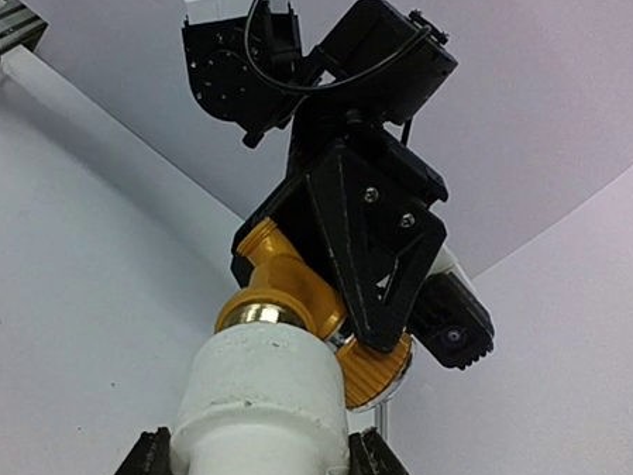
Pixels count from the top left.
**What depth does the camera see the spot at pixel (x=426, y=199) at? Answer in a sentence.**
The range from the camera to the spot at pixel (x=426, y=199) is 0.233 m.

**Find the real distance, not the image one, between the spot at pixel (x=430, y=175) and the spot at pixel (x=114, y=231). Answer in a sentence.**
The 3D distance between the spot at pixel (x=430, y=175) and the spot at pixel (x=114, y=231) comes to 0.397 m.

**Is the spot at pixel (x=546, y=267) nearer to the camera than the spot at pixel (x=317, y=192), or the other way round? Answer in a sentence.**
Weighing the spot at pixel (x=317, y=192) against the spot at pixel (x=546, y=267) for camera distance, the nearer is the spot at pixel (x=317, y=192).

